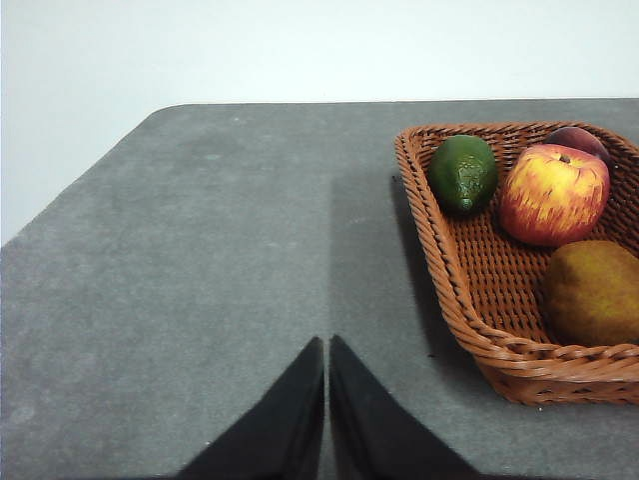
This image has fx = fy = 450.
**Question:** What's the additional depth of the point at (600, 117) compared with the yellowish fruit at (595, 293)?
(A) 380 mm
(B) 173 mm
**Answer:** (A)

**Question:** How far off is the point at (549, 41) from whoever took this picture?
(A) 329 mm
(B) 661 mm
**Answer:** (B)

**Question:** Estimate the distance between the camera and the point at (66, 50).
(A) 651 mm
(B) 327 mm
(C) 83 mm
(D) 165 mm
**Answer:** (A)

